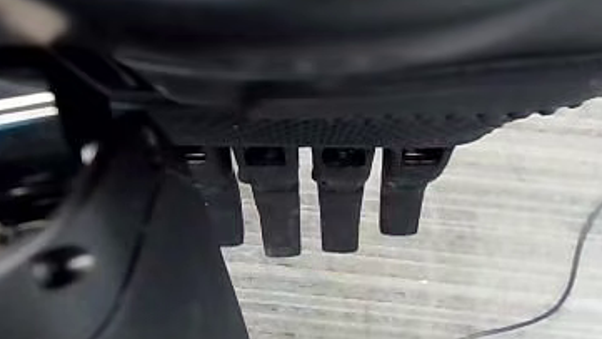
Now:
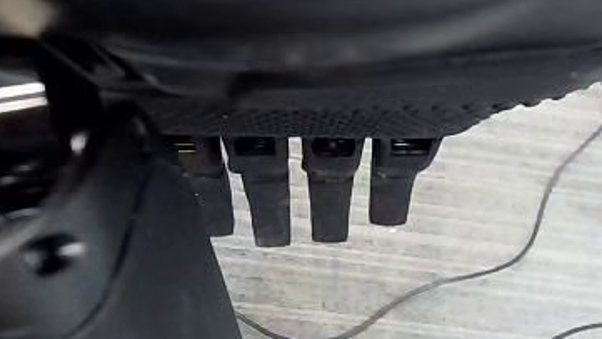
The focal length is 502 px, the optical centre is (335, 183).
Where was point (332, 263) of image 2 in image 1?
[364, 316]
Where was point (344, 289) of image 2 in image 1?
out of view
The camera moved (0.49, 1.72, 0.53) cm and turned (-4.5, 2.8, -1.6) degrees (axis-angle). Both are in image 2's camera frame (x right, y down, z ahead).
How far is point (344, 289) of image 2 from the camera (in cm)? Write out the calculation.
Match in image 1: out of view, so can't triangulate
Estimated depth ≈ 63.8 cm
